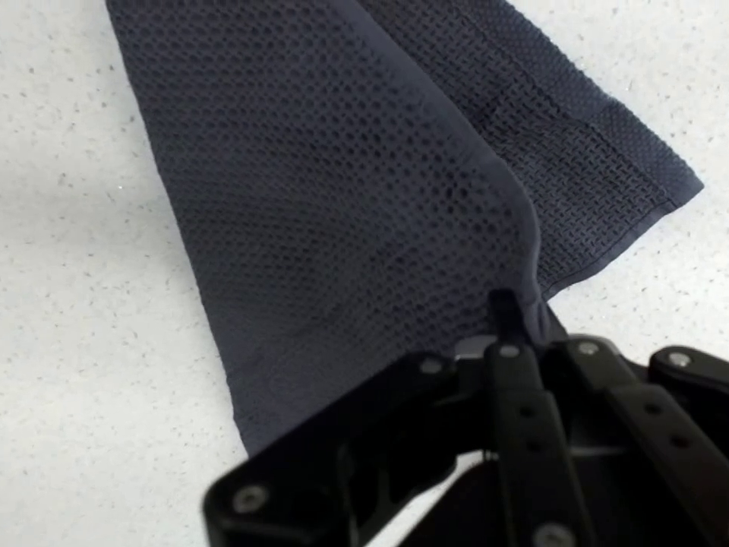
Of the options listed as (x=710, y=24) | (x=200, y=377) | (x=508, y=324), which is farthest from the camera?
(x=200, y=377)

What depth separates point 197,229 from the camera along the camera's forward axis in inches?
11.19

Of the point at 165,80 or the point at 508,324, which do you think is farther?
the point at 165,80

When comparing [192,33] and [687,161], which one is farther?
[687,161]

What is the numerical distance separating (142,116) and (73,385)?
0.630 ft

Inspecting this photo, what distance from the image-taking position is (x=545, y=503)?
0.074 meters

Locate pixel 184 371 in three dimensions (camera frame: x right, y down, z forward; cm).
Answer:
(-11.2, 6.2, 36.3)

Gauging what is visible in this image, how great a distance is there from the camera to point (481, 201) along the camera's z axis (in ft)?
0.575

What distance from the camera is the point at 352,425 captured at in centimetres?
10.3

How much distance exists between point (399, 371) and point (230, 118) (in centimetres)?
17.0

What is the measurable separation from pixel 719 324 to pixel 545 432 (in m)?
0.287

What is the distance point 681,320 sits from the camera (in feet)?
1.025

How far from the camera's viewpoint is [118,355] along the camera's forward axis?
0.361 meters

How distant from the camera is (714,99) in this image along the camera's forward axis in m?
0.251

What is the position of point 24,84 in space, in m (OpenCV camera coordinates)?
(-0.162, -0.091, 0.282)

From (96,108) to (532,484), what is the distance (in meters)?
0.281

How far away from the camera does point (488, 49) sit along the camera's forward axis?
0.821ft

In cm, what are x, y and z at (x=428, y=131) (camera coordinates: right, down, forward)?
(2.2, -4.7, 18.3)

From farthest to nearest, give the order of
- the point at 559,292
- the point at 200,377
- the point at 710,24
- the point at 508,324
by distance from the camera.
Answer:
1. the point at 200,377
2. the point at 559,292
3. the point at 710,24
4. the point at 508,324

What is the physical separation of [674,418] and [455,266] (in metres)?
0.103

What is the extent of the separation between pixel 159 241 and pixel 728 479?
29.7 centimetres

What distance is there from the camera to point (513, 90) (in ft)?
0.838

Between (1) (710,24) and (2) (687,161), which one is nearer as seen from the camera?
(1) (710,24)
